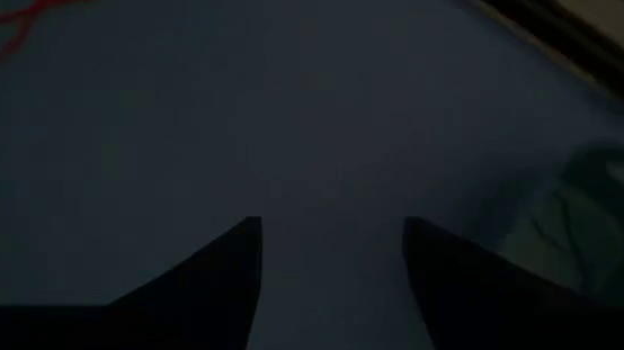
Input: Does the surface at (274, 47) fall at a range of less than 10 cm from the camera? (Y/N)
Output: N.
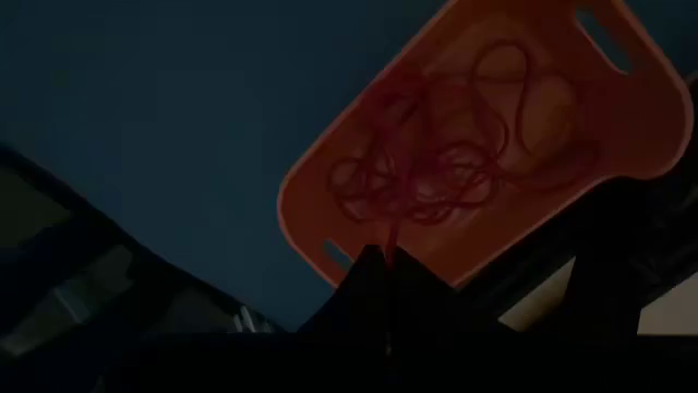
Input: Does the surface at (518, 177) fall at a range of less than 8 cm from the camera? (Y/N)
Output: N.
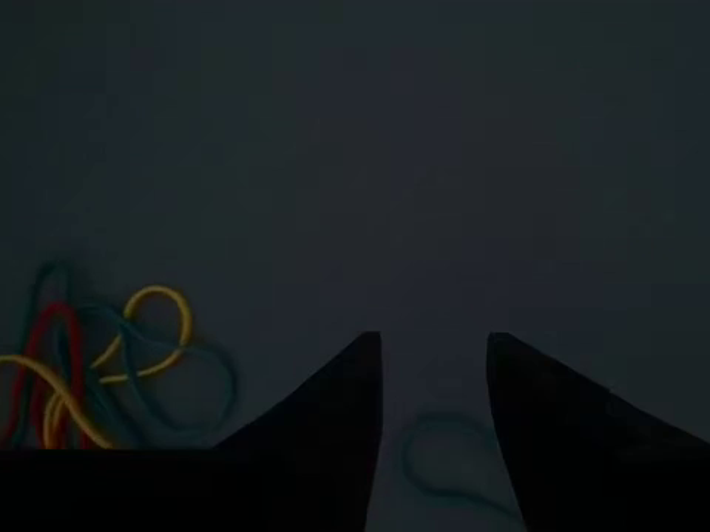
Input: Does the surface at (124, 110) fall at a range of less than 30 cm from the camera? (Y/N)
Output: Y.
